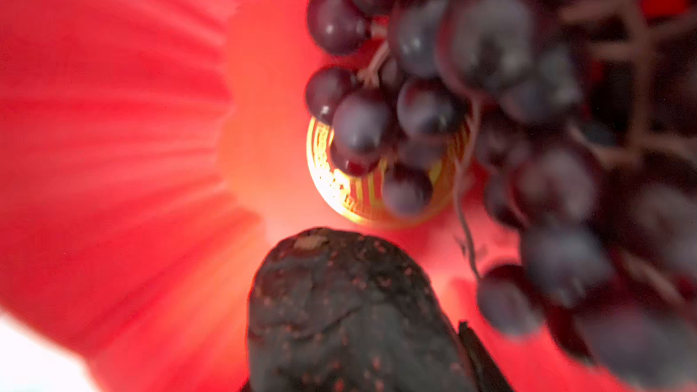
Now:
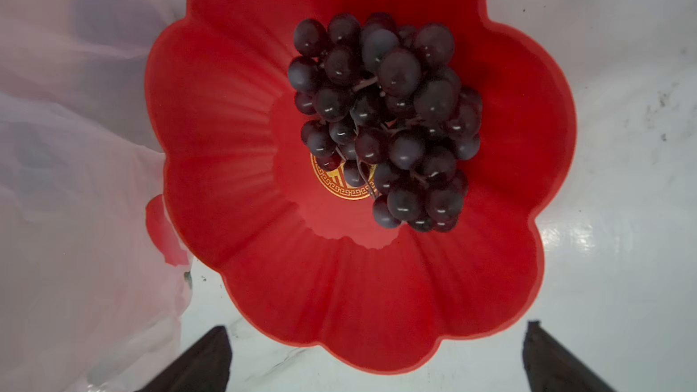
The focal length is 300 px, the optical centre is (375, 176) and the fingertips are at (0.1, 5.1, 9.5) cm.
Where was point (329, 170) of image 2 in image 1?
[350, 174]
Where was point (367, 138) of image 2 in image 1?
[564, 162]
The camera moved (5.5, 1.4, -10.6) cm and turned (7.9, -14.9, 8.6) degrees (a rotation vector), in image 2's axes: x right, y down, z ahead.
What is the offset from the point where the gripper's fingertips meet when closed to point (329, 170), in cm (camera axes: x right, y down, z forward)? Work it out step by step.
Match in image 1: (350, 174)
Lens distortion: small
Without the rotation = (350, 174) rotated by (-7.9, 14.9, -8.6) degrees = (432, 214)
Shift in x = 432 − 329 = 103 px
Pixels from centre = 432 − 375 = 57 px
Depth = (focal length × move right − pixels from centre × move ahead) / shift = (300 × 5.5 − 57 × (-10.6)) / 103 = (1650 − (-604.2)) / 103 = 2254.2 / 103 = 21.9 cm
Right of the camera = (x − centre x) × depth / focal length = (329 − 375) × 21.9 / 300 = -3.4 cm
Down from the camera = (y − centre y) × depth / focal length = (170 − 176) × 21.9 / 300 = -0.4 cm
Offset = (right, down, depth) − fingertips = (-3.4, -0.4, 21.9) − (0.1, 5.1, 9.5) = (-3.5, -5.5, 12.4) cm
Would the fingertips close on that exact spot? no
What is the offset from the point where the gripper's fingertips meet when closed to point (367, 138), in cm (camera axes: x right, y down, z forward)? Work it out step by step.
Match in image 1: (564, 162)
Lens distortion: small
Without the rotation = (564, 162) rotated by (-7.9, 14.9, -8.6) degrees = (694, 164)
Shift in x = 694 − 367 = 327 px
Pixels from centre = 694 − 375 = 319 px
Depth = (focal length × move right − pixels from centre × move ahead) / shift = (300 × 5.5 − 319 × (-10.6)) / 327 = (1650 − (-3381.4)) / 327 = 5031.4 / 327 = 15.4 cm
Right of the camera ≈ -0.4 cm
Down from the camera ≈ -1.8 cm
Offset = (right, down, depth) − fingertips = (-0.4, -1.8, 15.4) − (0.1, 5.1, 9.5) = (-0.5, -6.9, 5.9) cm
Would the fingertips close on that exact spot? no
